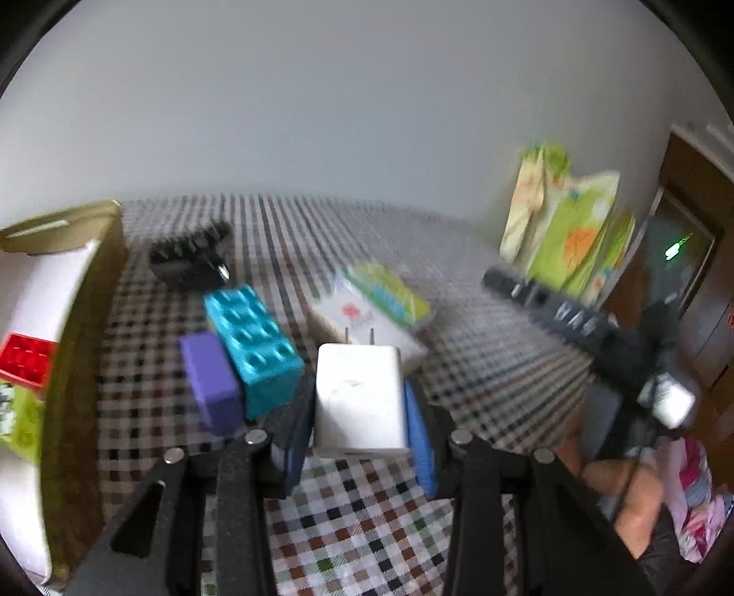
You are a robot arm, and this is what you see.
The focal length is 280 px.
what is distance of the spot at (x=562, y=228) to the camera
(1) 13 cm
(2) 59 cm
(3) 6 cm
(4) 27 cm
(2)
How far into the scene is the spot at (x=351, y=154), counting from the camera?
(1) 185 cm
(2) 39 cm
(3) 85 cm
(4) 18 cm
(2)
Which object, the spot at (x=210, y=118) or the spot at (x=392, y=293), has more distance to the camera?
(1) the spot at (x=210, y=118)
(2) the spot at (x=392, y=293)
(1)
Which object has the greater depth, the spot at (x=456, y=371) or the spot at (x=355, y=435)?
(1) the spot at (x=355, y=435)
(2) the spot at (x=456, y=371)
(2)
